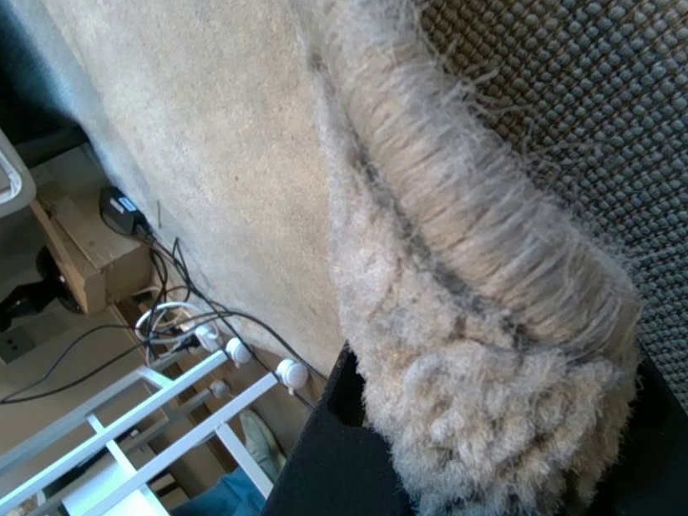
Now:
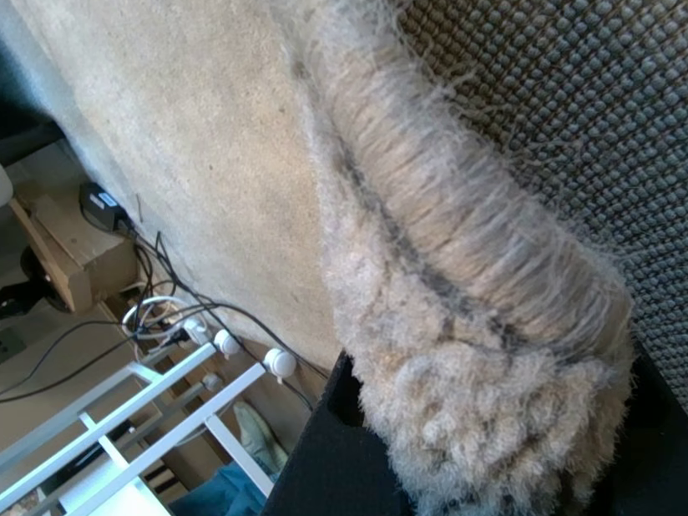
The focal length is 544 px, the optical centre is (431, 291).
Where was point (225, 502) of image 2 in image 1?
[227, 511]
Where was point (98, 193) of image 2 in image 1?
[119, 197]
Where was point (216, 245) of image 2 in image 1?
[235, 254]
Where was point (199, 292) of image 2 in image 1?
[214, 300]
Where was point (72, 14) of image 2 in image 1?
[108, 24]
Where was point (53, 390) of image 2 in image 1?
[65, 392]
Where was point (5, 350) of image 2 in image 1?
[15, 348]
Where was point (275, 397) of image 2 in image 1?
[284, 406]
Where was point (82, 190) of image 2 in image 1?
[102, 194]
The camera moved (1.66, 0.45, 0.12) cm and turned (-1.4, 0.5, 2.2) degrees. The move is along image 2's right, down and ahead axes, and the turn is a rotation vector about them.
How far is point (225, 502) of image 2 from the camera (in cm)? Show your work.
Same point in image 1: (227, 511)
Lens distortion: small
With the camera's turn undone = (227, 511) rotated by (1.4, -0.5, -2.2) degrees = (232, 504)
Parallax in x = 232 − 225 = 7 px, too small to triangulate
Depth by eye ≈ 120.1 cm
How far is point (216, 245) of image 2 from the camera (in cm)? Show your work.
Same point in image 1: (235, 254)
Lens distortion: small
With the camera's turn undone = (235, 254) rotated by (1.4, -0.5, -2.2) degrees = (228, 248)
Parallax in x = 228 − 216 = 12 px
Pixels from centre = 228 − 431 = -203 px
Depth = (focal length × move right − pixels from centre × move ahead) / parallax = (544 × 1.66 − (-203) × 0.12) / 12 = (903.04 − (-24.36)) / 12 = 927.4 / 12 = 77.3 cm
